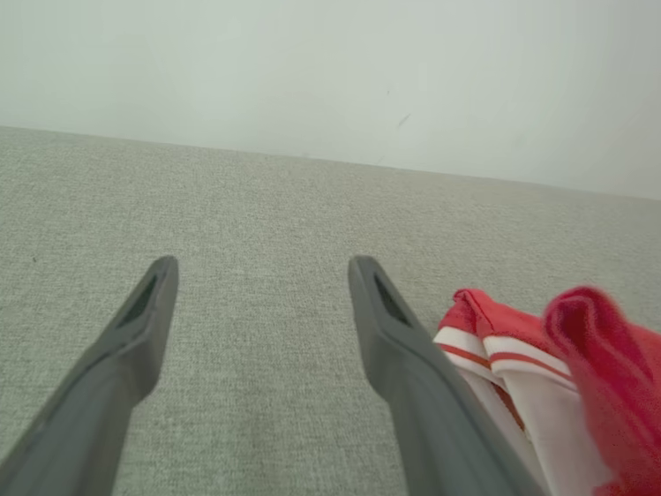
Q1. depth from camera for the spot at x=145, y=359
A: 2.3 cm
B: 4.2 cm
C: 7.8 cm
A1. C

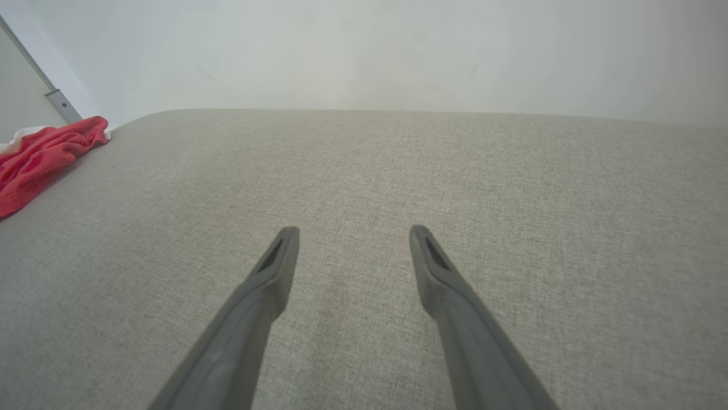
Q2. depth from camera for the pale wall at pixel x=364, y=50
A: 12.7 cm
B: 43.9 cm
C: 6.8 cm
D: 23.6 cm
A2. B

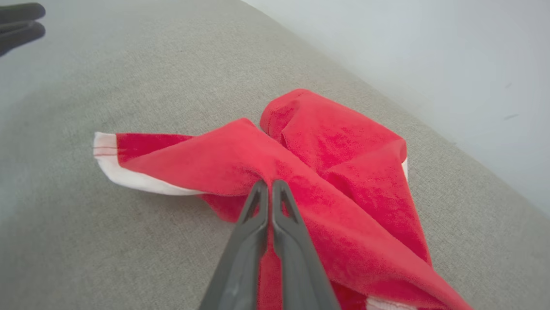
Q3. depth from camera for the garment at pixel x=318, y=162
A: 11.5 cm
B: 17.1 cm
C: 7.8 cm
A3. B

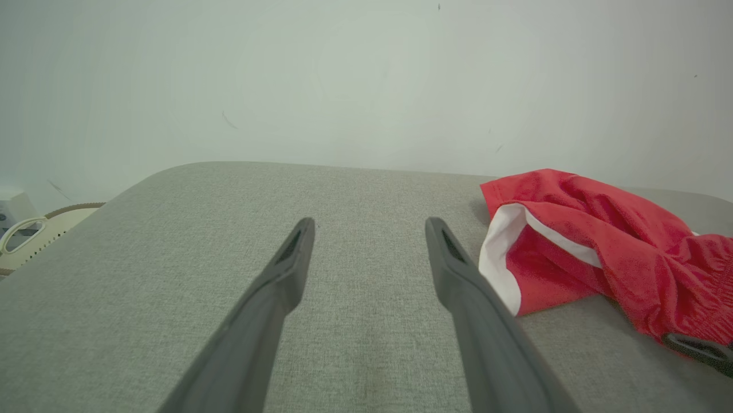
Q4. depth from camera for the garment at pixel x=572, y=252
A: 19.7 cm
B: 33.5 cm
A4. A

